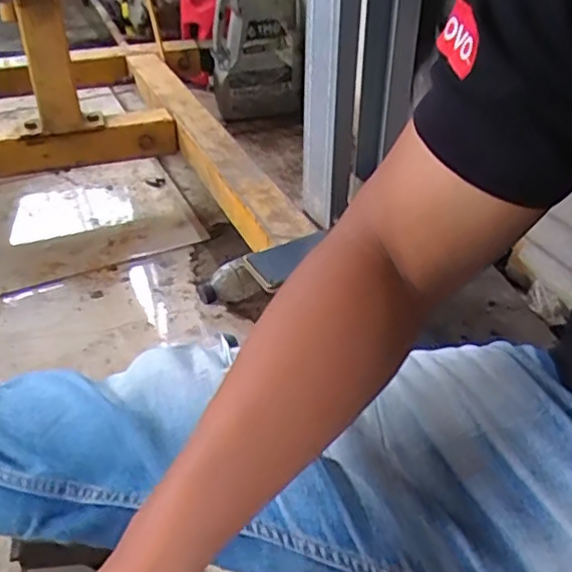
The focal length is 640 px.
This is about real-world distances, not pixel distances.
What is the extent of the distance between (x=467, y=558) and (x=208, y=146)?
881 millimetres

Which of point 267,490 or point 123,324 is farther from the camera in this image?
point 123,324

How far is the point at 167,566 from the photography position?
12.12 inches

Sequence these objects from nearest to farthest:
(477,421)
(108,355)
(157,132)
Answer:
(477,421), (108,355), (157,132)

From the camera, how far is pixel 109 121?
1.180m

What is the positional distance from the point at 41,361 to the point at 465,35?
31.63 inches

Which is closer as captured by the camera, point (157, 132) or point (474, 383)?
point (474, 383)

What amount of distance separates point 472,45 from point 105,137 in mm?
982

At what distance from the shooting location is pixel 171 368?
1.633ft

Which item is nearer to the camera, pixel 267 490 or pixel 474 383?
pixel 267 490

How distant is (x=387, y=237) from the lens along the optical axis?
0.355 metres

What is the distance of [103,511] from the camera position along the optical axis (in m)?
0.464

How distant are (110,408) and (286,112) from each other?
116.8 cm

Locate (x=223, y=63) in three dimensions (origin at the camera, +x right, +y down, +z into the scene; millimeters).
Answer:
(-148, -525, 1494)

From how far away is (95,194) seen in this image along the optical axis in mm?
1332

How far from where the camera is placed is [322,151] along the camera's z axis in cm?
86.2

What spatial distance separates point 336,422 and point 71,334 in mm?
706

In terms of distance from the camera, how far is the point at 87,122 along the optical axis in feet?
3.787

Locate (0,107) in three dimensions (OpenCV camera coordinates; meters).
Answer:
(-0.700, -0.437, 1.543)

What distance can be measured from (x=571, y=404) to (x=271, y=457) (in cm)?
19.7

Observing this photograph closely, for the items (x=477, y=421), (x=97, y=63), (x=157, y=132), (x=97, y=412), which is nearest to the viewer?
(x=477, y=421)

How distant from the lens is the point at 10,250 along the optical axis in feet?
3.840

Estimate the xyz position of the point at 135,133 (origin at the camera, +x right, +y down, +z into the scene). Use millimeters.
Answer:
(-285, -288, 1198)
